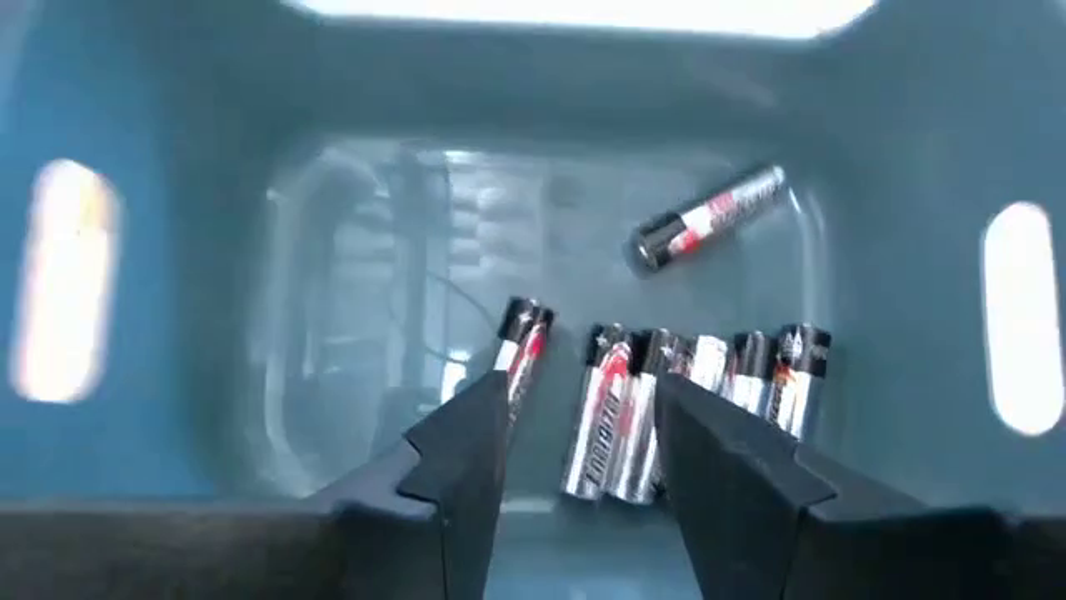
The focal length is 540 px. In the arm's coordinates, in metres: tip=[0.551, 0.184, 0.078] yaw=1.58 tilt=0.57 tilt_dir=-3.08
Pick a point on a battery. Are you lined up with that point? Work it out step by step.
Battery: at (668, 239)
Where the gripper would land: (580, 406)
Error right in the picture ~ 0.027 m
Error up in the picture ~ 0.050 m
Picture right, in the arm's axes = (cos(yaw), sin(yaw)) = (cos(1.58), sin(1.58)) = (-0.009, 1.000)
Picture up, in the arm's axes = (-sin(yaw), cos(yaw)) = (-1.000, -0.009)
Move = error right * picture right + error up * picture up = 0.027 * (-0.009, 1.000) + 0.050 * (-1.000, -0.009) = (-0.050, 0.027) m
Goal = tip + move = (0.551, 0.184) + (-0.050, 0.027) = (0.501, 0.211) m
Length of the move = sqrt((-0.050)**2 + 0.027**2) = 0.057 m
Lined up (within 0.02 m)? 0.057 >= 0.02, so no
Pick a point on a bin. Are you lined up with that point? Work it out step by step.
Bin: at (375, 172)
Where the gripper would land: (580, 406)
Error right in the picture ~ -0.062 m
Error up in the picture ~ 0.074 m
Picture right, in the arm's axes = (cos(yaw), sin(yaw)) = (cos(1.58), sin(1.58)) = (-0.009, 1.000)
Picture up, in the arm's axes = (-sin(yaw), cos(yaw)) = (-1.000, -0.009)
Move = error right * picture right + error up * picture up = -0.062 * (-0.009, 1.000) + 0.074 * (-1.000, -0.009) = (-0.073, -0.063) m
Goal = tip + move = (0.551, 0.184) + (-0.073, -0.063) = (0.478, 0.121) m
Length of the move = sqrt((-0.073)**2 + (-0.063)**2) = 0.096 m
Lined up (within 0.02 m)? 0.096 >= 0.02, so no
